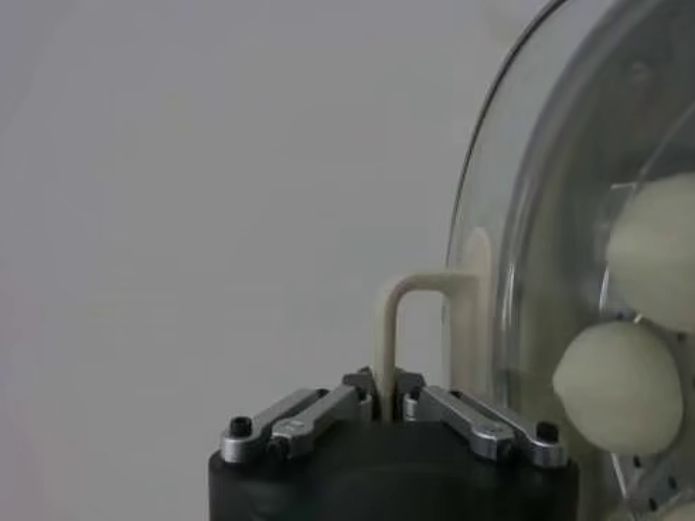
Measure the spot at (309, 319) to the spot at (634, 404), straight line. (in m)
0.323
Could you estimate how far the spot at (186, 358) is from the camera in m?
0.498
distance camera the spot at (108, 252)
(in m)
0.507
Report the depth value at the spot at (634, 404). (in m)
0.262
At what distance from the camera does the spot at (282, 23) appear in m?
0.519
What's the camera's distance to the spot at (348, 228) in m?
0.511
